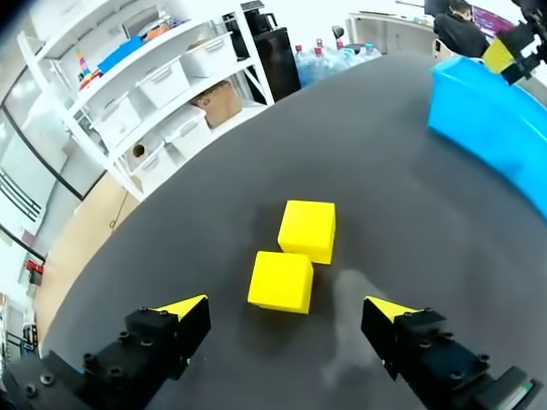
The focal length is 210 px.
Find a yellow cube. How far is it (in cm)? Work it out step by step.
Pixel: (282, 275)
Edge pixels: (277, 309), (285, 253)
Size in pixels = √((285 - 277)² + (309 - 253)²) = 57 px
Real size ≈ 3.1 cm
Depth = focal length · real size / size in pixels = 210 · 3.1 / 57 = 11.4 cm
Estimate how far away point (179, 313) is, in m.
0.082
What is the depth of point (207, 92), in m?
1.197
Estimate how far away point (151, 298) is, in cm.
15.5
